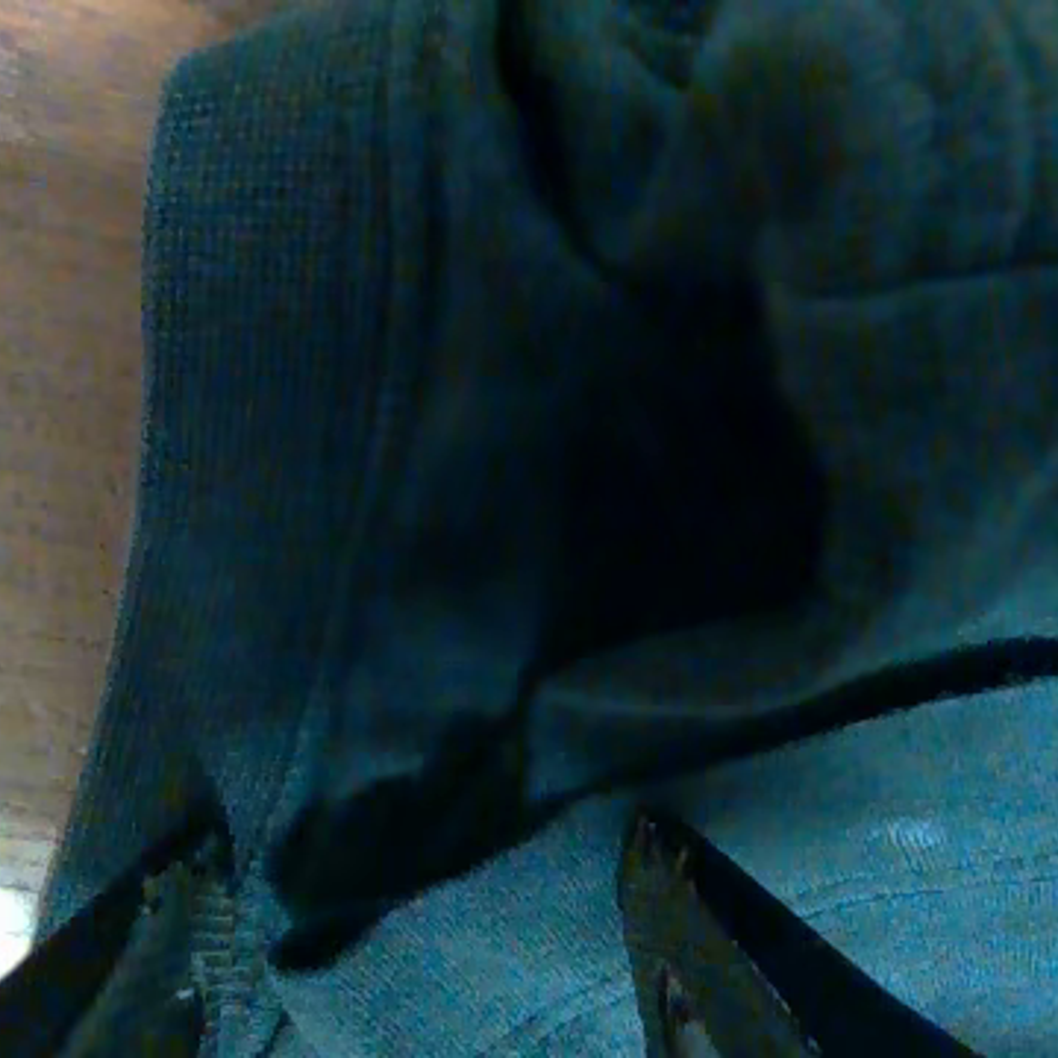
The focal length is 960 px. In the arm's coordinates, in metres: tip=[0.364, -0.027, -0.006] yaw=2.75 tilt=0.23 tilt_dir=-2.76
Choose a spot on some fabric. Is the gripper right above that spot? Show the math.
Fabric: at (759, 339)
Going straight down, the gripper lands at: (419, 862)
Gap right in the picture ≈ 0.028 m
Gap up in the picture ≈ 0.052 m
Picture right, in the arm's axes = (cos(yaw), sin(yaw)) = (cos(2.75), sin(2.75)) = (-0.924, 0.382)
Picture up, in the arm's axes = (-sin(yaw), cos(yaw)) = (-0.382, -0.924)
Move = gap right · picture right + gap up · picture up = 0.028 · (-0.924, 0.382) + 0.052 · (-0.382, -0.924) = (-0.046, -0.037) m
New position = tip + move = (0.364, -0.027) + (-0.046, -0.037) = (0.318, -0.064) m
Length of the move = √((-0.046)² + (-0.037)²) = 0.059 m
Lined up (within 0.02 m)? 0.059 ≥ 0.02, so no
